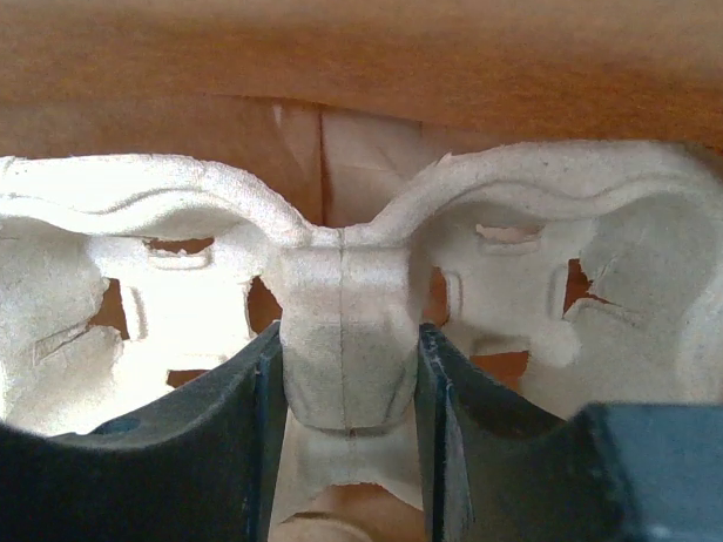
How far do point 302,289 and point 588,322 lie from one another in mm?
89

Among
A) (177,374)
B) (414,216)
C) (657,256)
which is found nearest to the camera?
(414,216)

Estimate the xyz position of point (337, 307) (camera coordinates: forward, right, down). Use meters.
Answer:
(0.115, -0.005, 0.008)

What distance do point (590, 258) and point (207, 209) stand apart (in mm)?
106

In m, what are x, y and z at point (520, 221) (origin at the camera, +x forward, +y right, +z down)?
(0.122, 0.038, -0.012)

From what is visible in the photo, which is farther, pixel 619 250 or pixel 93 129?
pixel 93 129

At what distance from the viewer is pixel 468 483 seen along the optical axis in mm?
67

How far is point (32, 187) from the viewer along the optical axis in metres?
0.111

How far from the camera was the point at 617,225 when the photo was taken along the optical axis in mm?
136

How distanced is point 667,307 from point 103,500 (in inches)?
5.24

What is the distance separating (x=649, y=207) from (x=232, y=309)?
11.7cm

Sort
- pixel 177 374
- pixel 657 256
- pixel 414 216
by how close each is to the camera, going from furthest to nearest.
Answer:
pixel 177 374
pixel 657 256
pixel 414 216

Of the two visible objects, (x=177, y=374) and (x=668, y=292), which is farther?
(x=177, y=374)

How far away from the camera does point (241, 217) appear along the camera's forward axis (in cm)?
12.3

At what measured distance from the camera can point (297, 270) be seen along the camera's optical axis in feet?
0.372

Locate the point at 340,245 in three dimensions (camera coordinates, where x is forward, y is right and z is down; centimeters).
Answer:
(11.2, -0.4, -0.6)

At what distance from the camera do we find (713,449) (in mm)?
31

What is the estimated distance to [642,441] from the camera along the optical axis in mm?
32

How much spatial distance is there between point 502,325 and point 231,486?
0.097m

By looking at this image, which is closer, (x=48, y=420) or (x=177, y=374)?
(x=48, y=420)

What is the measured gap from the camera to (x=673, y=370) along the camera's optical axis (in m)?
0.129

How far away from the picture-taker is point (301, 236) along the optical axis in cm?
11.1

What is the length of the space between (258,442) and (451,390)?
0.040m
